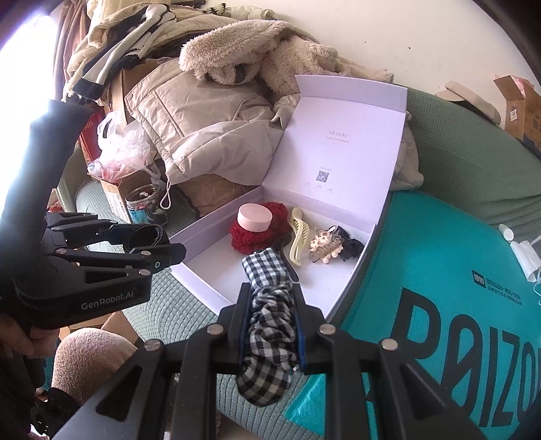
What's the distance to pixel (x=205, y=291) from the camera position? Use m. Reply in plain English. Somewhere near 0.224 meters.
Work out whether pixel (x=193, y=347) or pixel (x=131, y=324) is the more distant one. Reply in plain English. Probably pixel (x=131, y=324).
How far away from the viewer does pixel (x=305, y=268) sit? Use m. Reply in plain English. Its depth is about 0.297 meters.
